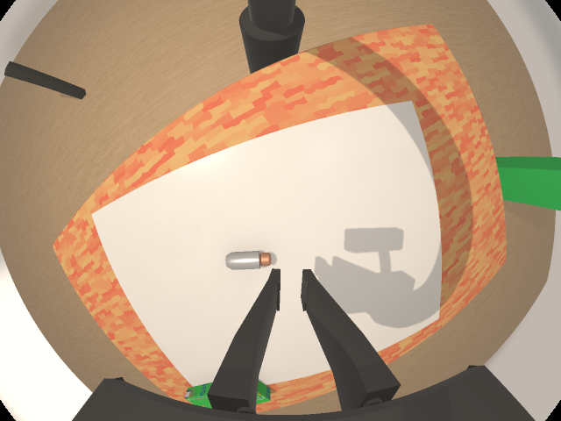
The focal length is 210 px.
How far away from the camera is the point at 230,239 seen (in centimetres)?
26.2

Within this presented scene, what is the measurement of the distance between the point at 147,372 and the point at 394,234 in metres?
0.567

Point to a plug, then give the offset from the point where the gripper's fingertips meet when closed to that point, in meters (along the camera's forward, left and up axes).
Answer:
(247,260), offset (0.098, 0.047, -0.006)

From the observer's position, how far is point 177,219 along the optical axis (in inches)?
10.06

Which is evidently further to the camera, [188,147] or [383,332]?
[383,332]

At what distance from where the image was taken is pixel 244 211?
0.257 metres

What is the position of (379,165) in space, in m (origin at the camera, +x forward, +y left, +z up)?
(0.254, -0.132, 0.060)

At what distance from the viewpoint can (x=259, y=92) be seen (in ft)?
0.773

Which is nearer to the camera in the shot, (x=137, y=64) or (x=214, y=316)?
(x=214, y=316)

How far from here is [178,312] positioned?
0.912 ft

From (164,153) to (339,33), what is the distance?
1.476m

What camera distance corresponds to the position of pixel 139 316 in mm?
279

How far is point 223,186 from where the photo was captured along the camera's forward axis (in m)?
0.252

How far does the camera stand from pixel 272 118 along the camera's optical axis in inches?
9.52

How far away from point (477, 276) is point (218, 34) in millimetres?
1703

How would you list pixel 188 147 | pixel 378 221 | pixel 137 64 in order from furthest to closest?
pixel 137 64
pixel 378 221
pixel 188 147

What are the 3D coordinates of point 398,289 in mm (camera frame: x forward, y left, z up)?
(285, -189, -127)

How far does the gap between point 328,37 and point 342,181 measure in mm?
1375
